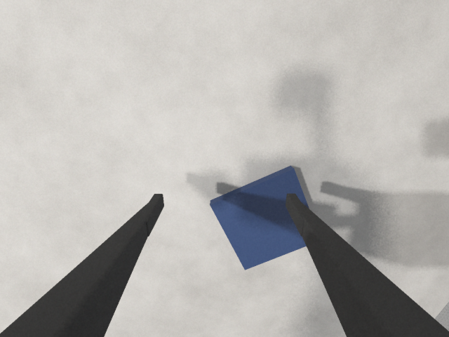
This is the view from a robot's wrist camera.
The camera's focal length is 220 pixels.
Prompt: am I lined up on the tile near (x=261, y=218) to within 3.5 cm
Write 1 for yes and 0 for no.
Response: 0

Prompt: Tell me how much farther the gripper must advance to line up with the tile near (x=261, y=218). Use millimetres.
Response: approximately 38 mm

